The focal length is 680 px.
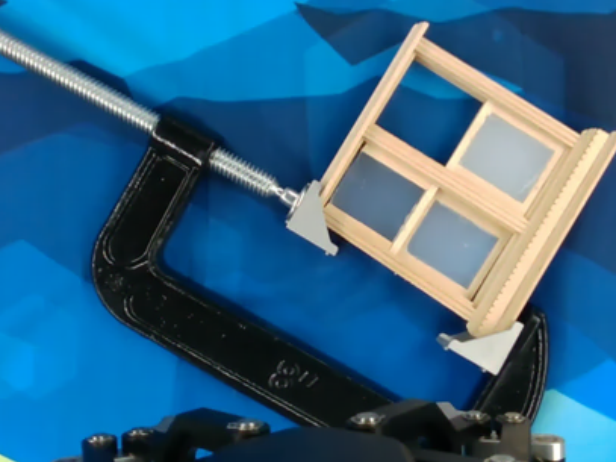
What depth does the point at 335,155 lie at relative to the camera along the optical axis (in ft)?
1.47

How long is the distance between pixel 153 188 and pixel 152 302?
2.84 inches

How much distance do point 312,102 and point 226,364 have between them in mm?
179

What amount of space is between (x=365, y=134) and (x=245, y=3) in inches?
4.56

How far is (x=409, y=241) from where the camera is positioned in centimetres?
44.4

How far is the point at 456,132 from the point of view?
44.9 centimetres

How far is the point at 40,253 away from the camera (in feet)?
1.46

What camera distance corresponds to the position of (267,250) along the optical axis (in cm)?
44.8

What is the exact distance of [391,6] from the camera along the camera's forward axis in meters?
0.45

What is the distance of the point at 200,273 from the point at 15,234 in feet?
0.40

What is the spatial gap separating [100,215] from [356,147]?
0.17 meters

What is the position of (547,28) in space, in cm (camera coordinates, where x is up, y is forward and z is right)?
(13.3, 44.8, 15.7)

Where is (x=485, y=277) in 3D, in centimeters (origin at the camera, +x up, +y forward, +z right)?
(-3.1, 44.4, 11.5)

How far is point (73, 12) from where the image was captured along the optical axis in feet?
1.45

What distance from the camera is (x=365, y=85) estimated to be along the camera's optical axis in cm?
44.8

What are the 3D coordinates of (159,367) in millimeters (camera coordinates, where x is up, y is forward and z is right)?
(-89, 446, -96)

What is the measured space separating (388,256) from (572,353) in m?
0.14

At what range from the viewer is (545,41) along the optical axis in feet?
1.47
